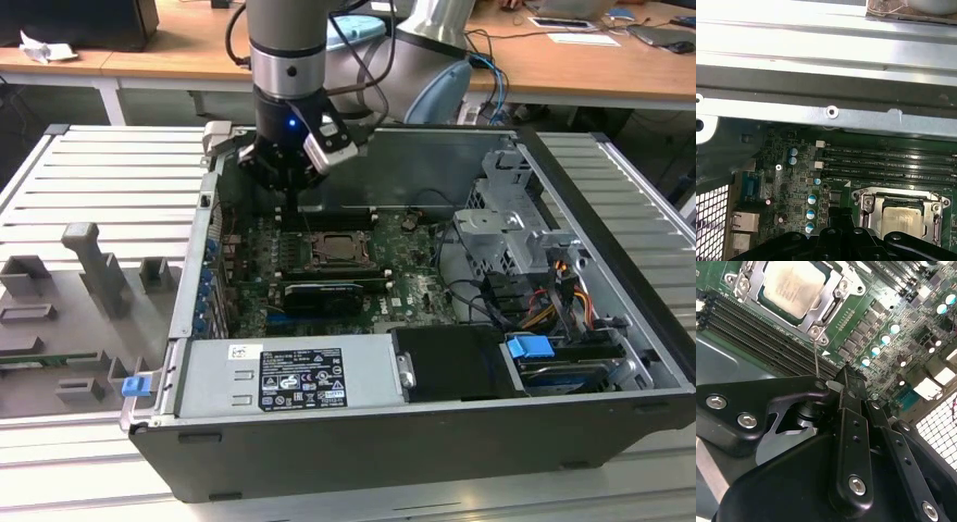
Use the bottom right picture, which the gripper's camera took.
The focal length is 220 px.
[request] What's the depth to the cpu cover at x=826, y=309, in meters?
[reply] 0.19m.
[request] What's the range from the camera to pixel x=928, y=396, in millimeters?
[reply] 200mm.
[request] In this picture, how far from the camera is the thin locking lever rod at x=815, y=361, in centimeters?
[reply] 22cm.
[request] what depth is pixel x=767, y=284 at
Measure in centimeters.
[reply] 18cm.
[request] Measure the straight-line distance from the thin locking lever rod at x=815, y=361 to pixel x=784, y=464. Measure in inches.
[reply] 6in.
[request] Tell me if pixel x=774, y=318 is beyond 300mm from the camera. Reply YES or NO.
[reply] NO.
